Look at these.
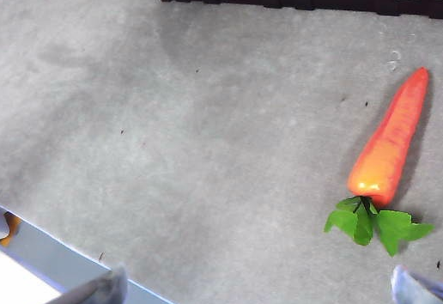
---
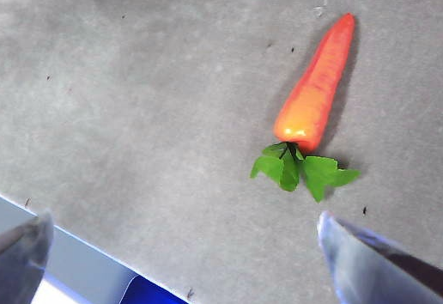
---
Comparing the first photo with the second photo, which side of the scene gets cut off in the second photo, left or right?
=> Left
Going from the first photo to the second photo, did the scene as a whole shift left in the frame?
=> Yes
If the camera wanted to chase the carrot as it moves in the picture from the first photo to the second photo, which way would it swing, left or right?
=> Left
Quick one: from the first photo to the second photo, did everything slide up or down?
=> Up
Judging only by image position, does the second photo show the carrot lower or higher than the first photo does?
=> Higher
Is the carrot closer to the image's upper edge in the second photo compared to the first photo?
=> Yes
